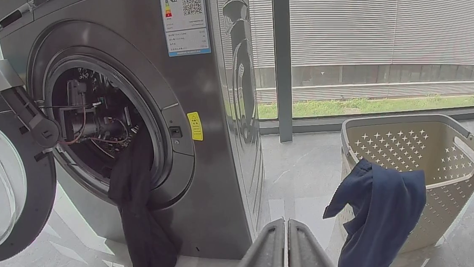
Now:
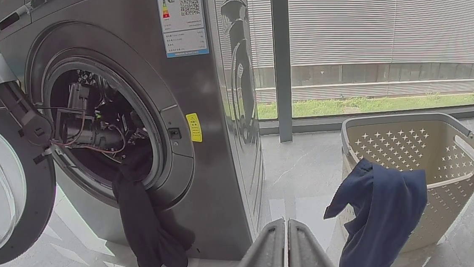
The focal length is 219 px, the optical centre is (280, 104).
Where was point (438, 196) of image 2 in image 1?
[437, 197]
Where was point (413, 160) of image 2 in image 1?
[413, 161]
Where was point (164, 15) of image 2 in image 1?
[166, 14]
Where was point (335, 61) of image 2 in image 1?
[336, 61]
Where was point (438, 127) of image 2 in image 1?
[437, 128]
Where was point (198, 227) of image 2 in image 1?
[197, 226]
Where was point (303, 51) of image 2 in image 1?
[304, 51]
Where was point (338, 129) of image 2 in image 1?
[338, 129]
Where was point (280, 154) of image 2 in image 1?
[280, 154]
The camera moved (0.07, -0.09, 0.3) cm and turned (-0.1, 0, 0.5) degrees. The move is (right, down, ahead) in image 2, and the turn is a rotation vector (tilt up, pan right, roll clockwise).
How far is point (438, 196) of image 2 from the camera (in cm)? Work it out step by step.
Same point in image 1: (437, 197)
Lens distortion: too large to triangulate
Depth by eye ≈ 43.2 cm
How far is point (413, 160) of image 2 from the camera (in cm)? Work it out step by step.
Same point in image 1: (413, 161)
Lens distortion: too large to triangulate
Depth by eye ≈ 68.2 cm
